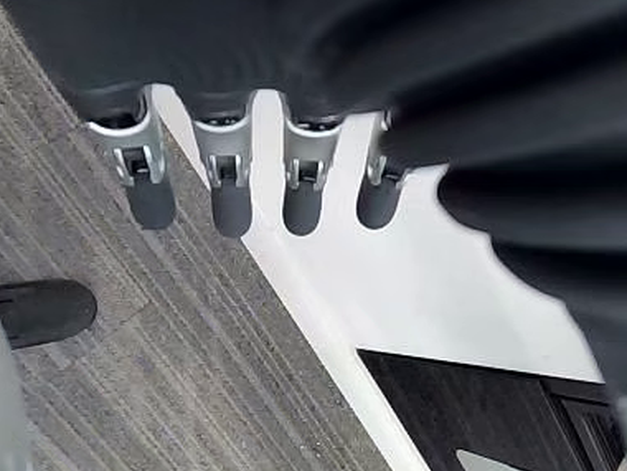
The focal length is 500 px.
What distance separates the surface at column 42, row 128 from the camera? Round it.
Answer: Maybe 0.55 metres.
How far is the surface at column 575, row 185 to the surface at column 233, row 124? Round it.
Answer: I get 0.10 metres.
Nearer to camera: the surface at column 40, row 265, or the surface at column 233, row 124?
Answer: the surface at column 233, row 124
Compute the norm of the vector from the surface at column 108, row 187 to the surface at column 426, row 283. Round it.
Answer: Looks like 0.39 metres.
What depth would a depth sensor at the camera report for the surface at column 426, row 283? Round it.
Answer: Approximately 0.57 metres.
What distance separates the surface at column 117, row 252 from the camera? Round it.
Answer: Somewhere near 0.59 metres.
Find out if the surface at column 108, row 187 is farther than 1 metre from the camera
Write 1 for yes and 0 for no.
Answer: 0
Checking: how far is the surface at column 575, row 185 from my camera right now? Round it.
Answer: About 0.06 metres.
